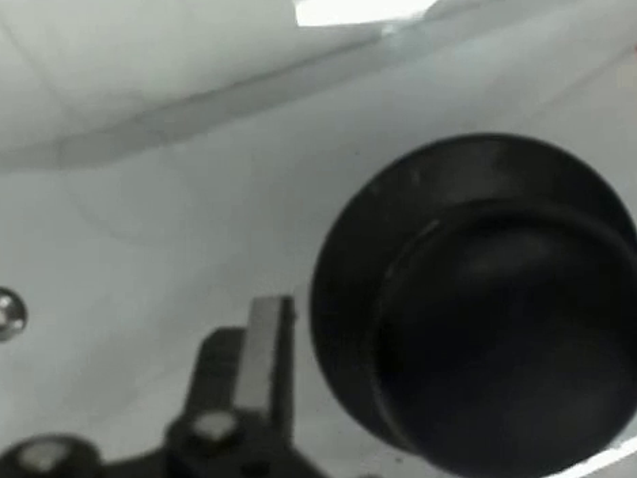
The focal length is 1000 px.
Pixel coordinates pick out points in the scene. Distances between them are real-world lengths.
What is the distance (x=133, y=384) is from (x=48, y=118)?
0.058m

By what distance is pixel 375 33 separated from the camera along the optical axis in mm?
197

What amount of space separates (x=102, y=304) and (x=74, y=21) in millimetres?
57

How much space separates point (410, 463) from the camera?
0.724ft

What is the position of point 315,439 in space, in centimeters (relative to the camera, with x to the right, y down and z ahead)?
(-0.1, 4.4, 21.8)

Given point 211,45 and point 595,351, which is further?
point 211,45

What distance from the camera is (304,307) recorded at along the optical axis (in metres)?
0.210

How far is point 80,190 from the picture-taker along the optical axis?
0.654 ft

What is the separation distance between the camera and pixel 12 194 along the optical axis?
19.8 centimetres

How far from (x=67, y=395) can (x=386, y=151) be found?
0.084 metres

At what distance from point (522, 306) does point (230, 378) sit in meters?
0.046

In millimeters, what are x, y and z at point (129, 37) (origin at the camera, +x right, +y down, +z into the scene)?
(-36, -39, 192)

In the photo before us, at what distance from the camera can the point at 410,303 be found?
0.152 metres

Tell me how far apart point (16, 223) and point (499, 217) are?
10.0 cm

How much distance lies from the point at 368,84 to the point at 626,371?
0.260 ft

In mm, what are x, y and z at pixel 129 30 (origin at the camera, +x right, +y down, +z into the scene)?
(-36, -40, 192)

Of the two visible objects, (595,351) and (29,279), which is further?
(29,279)

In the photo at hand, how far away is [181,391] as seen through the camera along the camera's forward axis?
21.2 centimetres

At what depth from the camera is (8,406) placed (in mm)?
209

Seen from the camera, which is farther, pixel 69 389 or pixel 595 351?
pixel 69 389

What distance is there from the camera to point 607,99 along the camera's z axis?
0.206 metres
